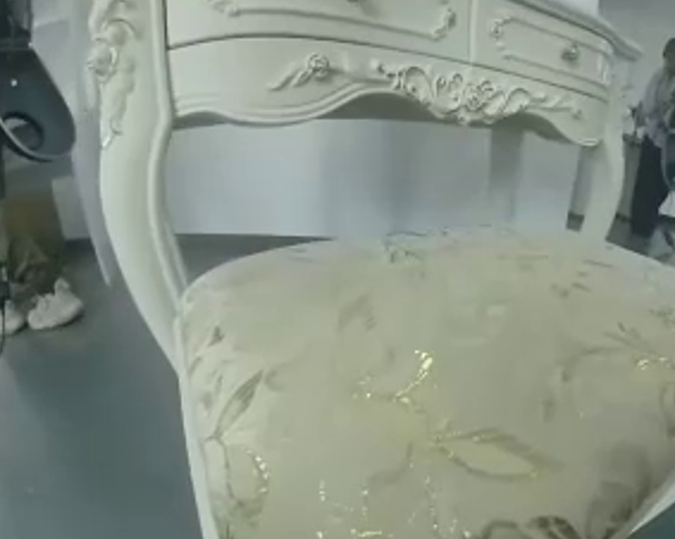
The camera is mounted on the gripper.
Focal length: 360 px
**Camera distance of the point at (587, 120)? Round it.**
2 ft

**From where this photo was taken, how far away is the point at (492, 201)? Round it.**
4 ft

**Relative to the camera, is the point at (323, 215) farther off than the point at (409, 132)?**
yes

